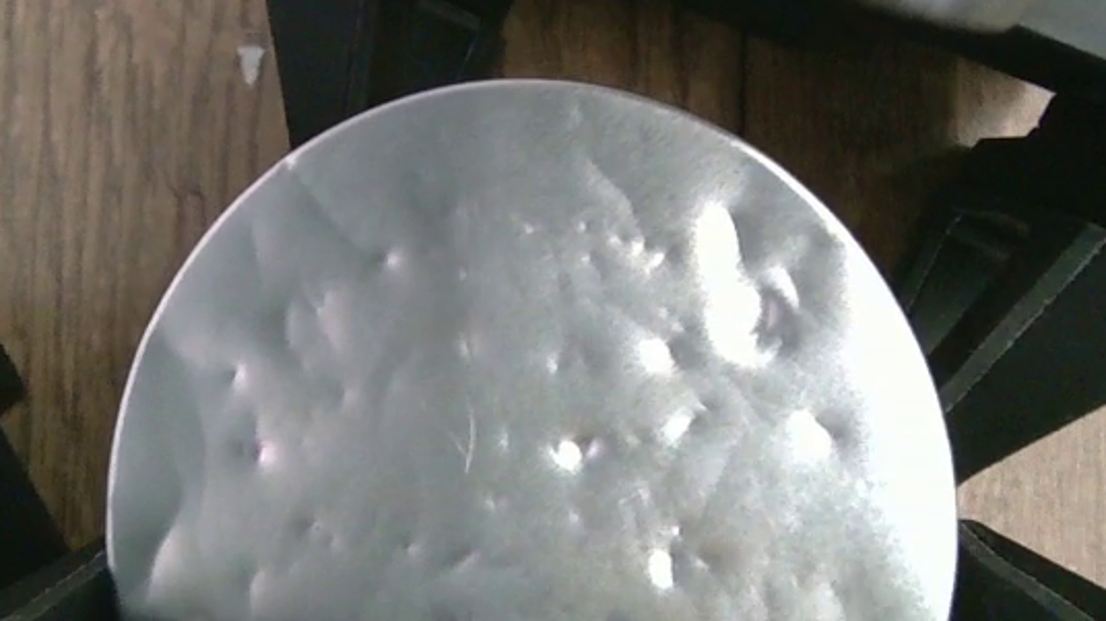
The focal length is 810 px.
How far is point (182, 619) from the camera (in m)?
0.077
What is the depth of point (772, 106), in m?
0.142
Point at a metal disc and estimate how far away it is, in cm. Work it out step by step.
Pixel: (535, 454)
Edge pixels: (118, 426), (941, 426)
Span in pixels = 941 - 118 = 823 px
Real span ~ 8.0 cm
Depth = focal length * real span / span in pixels = 810 * 8.0 / 823 = 7.9 cm
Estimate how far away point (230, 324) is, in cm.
8.1
